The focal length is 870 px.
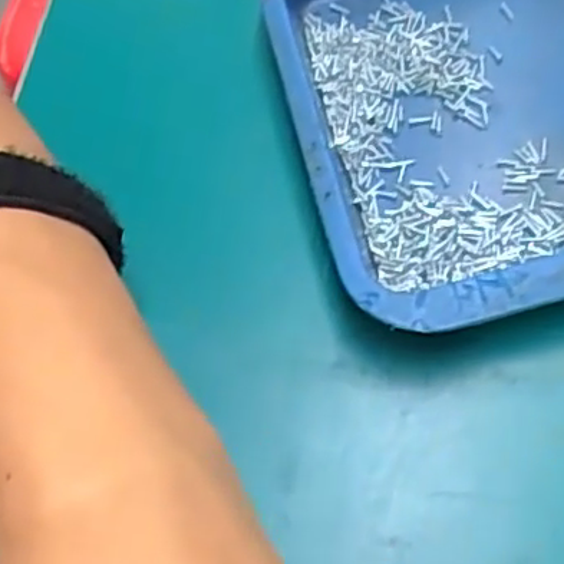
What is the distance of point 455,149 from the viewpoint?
272 mm

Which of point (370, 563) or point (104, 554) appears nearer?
point (104, 554)

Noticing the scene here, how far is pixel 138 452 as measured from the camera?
165 mm

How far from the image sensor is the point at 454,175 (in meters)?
0.27

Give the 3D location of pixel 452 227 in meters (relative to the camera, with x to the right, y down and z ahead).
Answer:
(0.051, -0.016, 0.256)

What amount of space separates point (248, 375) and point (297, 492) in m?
0.04

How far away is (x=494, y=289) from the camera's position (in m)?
0.23

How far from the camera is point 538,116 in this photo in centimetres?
27.3

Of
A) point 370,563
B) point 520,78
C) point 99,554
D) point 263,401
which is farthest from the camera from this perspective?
point 520,78

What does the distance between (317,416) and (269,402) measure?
15 mm

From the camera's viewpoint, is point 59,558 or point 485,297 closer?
point 59,558

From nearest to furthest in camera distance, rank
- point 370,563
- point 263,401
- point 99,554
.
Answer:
point 99,554 → point 370,563 → point 263,401

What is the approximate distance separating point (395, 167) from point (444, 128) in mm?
22

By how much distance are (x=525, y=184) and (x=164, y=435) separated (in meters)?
0.14

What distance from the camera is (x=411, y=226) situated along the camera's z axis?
25.8 centimetres

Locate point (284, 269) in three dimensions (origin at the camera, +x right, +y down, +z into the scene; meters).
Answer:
(0.001, -0.004, 0.266)

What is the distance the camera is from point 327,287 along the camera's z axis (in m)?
0.26

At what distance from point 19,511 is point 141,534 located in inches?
0.86

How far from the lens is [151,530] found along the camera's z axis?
0.15 meters

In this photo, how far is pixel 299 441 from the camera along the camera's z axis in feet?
0.80

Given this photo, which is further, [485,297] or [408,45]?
[408,45]

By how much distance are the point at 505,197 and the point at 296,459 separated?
3.96 inches

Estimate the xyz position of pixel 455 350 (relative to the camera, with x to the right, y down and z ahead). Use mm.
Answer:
(52, 21, 255)
